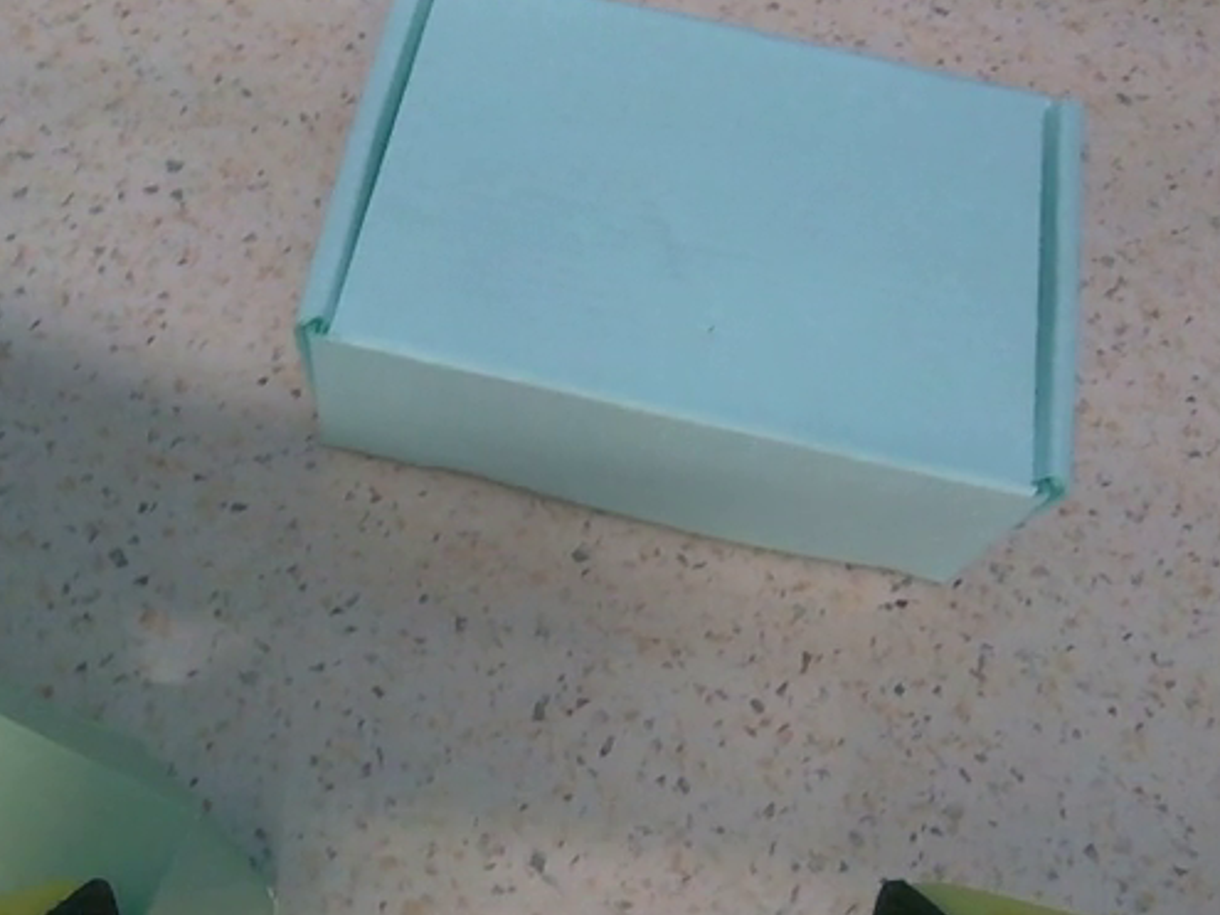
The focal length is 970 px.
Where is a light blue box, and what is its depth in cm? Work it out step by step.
Position in the image: (693, 274)
Endpoints: (333, 196), (1072, 358)
Size in the image = sqrt((1072 - 333)^2 + (358 - 196)^2) = 757 px
Real size ≈ 15.3 cm
Distance from the camera = focal length * real size / size in the image = 970 * 15.3 / 757 = 19.6 cm
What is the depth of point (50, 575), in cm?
21.0
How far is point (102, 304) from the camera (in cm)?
23.1
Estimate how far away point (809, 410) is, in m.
0.187
